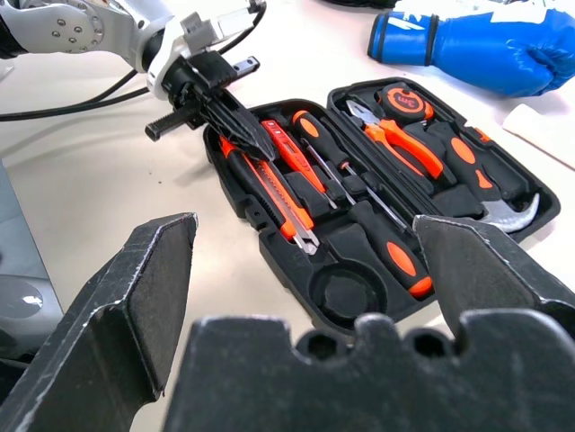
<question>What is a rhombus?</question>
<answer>A rhombus is a four-sided flat shape whose sides are all equal in length.</answer>
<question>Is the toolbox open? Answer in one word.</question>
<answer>Yes</answer>
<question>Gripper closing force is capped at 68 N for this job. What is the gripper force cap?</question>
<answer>68 N</answer>
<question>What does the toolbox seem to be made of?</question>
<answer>It seems to be made of black plastic.</answer>
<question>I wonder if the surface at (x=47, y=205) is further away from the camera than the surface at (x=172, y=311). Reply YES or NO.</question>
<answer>YES</answer>
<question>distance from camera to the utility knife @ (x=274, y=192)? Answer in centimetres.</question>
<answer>30.5 cm</answer>
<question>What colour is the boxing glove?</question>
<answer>Blue</answer>
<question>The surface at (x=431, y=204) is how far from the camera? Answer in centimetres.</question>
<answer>31.3 cm</answer>
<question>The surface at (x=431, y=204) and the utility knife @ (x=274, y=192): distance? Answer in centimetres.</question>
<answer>14.1 cm</answer>
